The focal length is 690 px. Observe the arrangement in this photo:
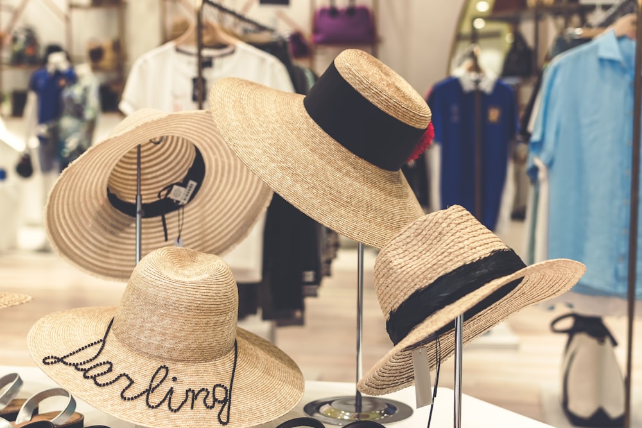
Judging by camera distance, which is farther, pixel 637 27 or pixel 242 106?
pixel 637 27

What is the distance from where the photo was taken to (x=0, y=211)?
579 cm

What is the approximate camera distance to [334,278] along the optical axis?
198 inches

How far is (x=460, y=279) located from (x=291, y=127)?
396mm

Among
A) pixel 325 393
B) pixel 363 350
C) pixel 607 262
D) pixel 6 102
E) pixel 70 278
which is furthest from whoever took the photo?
pixel 6 102

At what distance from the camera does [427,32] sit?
5.44 metres

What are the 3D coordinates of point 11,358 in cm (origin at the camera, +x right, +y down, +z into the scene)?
(-139, 65, 312)

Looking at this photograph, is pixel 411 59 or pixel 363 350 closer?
pixel 363 350

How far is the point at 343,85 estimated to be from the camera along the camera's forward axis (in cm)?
112

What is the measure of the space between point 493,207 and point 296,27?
292 centimetres

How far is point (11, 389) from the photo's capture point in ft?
4.01

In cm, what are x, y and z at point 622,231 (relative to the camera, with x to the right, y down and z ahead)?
(100, 6, 231)

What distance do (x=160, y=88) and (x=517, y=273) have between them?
1.93m

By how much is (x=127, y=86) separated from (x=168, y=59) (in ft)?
0.57

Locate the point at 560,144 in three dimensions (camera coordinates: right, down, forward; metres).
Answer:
(0.83, -0.24, 2.40)

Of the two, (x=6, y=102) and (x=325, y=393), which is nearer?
(x=325, y=393)

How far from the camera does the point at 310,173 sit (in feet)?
3.53

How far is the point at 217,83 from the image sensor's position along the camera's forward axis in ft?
3.93

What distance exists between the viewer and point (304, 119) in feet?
3.79

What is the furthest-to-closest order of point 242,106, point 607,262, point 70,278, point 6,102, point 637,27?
point 6,102, point 70,278, point 607,262, point 637,27, point 242,106

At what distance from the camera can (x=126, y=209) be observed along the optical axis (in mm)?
1426

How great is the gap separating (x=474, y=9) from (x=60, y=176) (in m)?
3.72

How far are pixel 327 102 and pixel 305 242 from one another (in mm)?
1359
